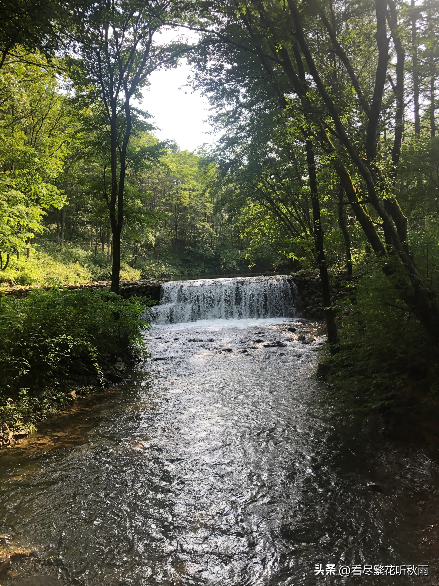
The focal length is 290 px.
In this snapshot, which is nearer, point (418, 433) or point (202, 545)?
point (202, 545)

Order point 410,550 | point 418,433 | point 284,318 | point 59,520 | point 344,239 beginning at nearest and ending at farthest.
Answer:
point 410,550 < point 59,520 < point 418,433 < point 344,239 < point 284,318

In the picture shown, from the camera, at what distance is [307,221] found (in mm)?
13633

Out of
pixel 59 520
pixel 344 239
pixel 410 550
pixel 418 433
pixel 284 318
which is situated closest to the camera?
pixel 410 550

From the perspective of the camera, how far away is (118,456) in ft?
12.1

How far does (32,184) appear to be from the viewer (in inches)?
542

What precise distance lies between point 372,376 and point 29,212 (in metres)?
15.3

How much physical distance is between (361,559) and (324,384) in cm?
375

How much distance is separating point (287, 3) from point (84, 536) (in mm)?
8582

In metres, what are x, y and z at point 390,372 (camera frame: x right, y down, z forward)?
(2.14, 0.99, 3.66)

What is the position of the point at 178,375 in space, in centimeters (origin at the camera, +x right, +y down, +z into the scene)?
(-97, 196, 695)

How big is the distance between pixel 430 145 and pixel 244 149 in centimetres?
712

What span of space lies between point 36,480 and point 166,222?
3774 centimetres

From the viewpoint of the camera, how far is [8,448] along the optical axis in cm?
378

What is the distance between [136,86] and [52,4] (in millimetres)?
4260

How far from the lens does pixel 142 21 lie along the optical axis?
7.60m

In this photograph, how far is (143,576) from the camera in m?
2.15

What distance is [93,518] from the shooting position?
270cm

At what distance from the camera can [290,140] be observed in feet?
19.1

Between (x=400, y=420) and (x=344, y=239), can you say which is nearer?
(x=400, y=420)

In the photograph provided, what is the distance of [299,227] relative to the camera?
17.1m

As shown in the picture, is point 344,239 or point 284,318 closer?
point 344,239

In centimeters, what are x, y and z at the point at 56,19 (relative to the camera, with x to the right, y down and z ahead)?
(-279, -466, 500)
